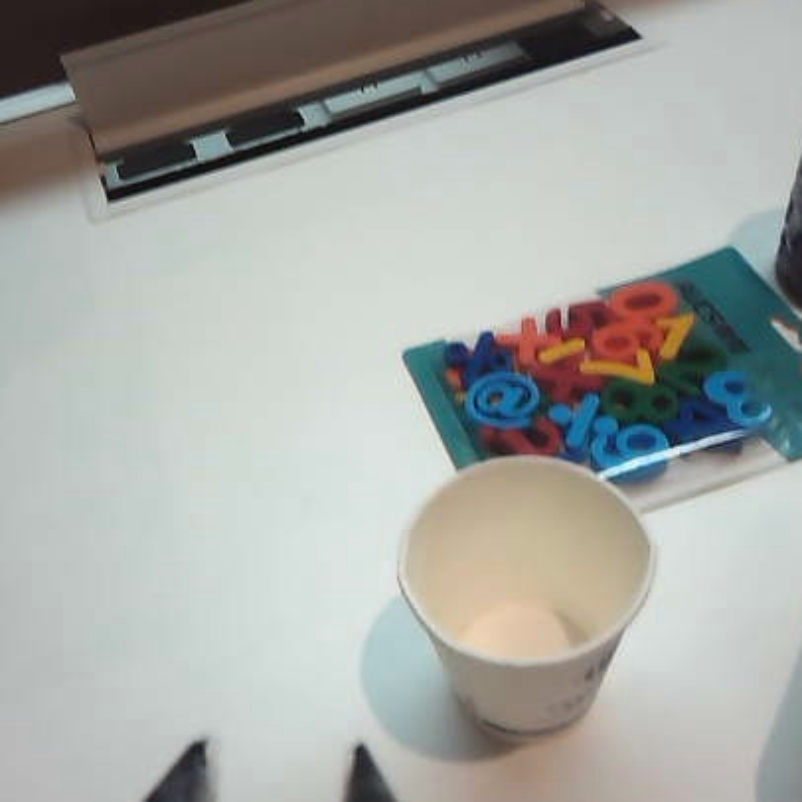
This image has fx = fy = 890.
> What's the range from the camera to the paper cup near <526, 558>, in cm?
Around 32.1 cm
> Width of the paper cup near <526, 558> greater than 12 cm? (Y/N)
N
